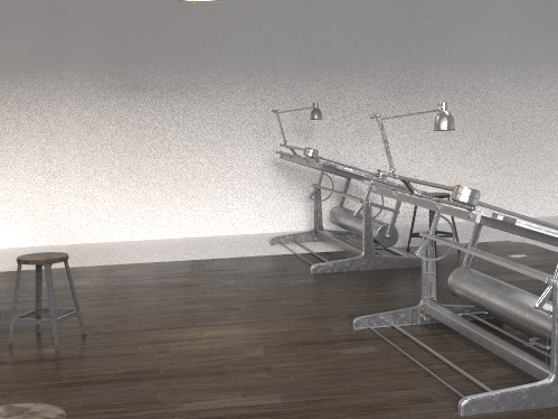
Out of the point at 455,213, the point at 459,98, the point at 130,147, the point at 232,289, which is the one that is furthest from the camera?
the point at 459,98

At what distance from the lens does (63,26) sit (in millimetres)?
10021

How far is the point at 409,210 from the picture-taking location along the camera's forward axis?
10975 millimetres

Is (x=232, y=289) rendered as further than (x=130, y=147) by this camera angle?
No

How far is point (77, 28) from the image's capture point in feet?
33.0

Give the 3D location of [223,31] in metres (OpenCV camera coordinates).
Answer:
(-0.58, -1.85, 10.36)

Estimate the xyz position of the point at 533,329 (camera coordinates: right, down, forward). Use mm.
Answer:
(1277, 603, 4975)

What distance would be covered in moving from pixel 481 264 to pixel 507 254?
59cm

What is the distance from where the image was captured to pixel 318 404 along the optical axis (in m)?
4.62

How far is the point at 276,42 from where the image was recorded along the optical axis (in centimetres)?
1048

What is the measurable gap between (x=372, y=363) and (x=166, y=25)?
586cm

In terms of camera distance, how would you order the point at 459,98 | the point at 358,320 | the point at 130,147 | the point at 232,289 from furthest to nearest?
the point at 459,98, the point at 130,147, the point at 232,289, the point at 358,320

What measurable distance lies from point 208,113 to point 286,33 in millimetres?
1190

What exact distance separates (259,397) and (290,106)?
616cm

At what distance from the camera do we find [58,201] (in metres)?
10.2

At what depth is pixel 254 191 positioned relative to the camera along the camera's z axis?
34.8 feet

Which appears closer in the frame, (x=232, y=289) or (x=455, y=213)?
(x=455, y=213)

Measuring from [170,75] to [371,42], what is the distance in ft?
7.21

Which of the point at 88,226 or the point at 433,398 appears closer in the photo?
the point at 433,398

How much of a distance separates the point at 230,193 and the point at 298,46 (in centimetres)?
171

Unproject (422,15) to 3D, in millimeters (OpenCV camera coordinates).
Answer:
(1548, -2099, 10775)

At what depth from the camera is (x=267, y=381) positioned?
16.5ft

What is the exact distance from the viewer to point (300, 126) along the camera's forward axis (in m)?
10.6
